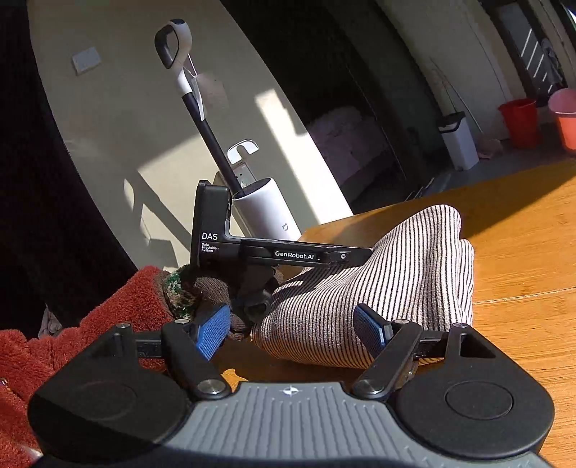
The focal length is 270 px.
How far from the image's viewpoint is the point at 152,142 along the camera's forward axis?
65.0 centimetres

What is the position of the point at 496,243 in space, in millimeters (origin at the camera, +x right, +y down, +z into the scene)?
(227, -2, 233)

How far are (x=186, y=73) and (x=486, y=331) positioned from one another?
0.68 meters

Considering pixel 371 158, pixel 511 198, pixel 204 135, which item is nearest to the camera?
pixel 511 198

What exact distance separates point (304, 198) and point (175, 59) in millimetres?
631

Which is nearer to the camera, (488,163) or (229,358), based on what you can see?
(229,358)

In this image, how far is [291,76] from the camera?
170.5 centimetres

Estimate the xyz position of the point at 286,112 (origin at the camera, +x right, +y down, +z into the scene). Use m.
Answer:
(-0.015, -0.486, 0.904)

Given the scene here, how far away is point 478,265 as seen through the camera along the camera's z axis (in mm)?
227

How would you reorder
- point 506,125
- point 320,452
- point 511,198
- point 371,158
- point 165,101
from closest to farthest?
point 320,452 → point 511,198 → point 165,101 → point 506,125 → point 371,158

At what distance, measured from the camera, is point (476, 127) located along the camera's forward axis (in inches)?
64.52

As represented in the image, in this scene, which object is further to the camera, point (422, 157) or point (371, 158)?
point (371, 158)

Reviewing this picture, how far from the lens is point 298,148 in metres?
0.93

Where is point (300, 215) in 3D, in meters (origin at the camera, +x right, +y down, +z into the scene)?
(0.032, -0.103, 0.932)

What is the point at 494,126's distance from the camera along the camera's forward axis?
152.9 cm

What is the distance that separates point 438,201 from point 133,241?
2.303 feet

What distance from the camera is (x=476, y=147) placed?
1.62 metres

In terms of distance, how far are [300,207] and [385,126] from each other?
1.02 m

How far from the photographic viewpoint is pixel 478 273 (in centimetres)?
21.9

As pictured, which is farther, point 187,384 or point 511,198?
point 511,198

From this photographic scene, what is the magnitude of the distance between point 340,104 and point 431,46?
996 millimetres

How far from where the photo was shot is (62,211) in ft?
1.82

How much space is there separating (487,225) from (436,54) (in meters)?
2.22
